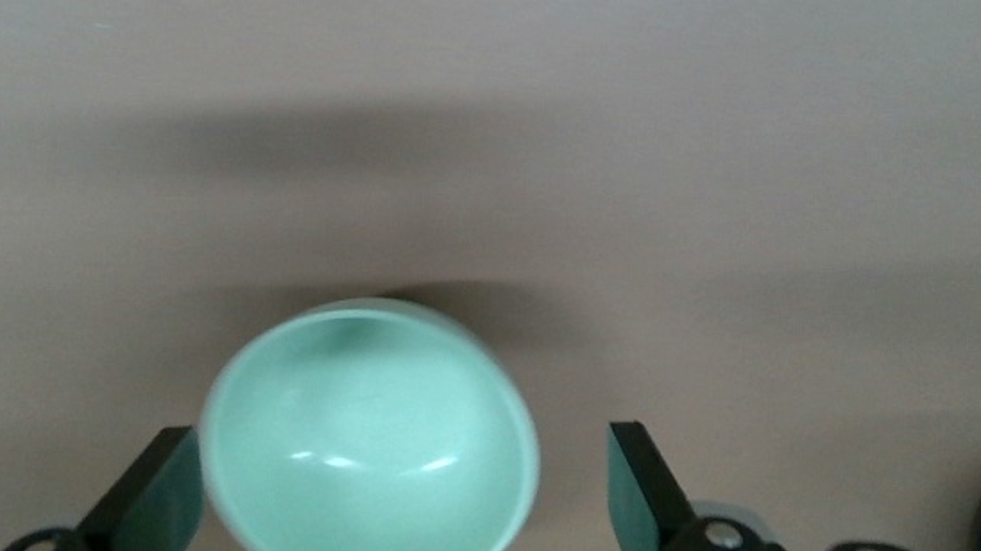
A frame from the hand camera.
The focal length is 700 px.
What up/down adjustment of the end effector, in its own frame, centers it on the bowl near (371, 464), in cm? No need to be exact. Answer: down: 9
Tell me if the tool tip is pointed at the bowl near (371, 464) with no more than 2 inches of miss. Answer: no
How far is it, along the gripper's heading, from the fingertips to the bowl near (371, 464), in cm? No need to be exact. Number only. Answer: 16
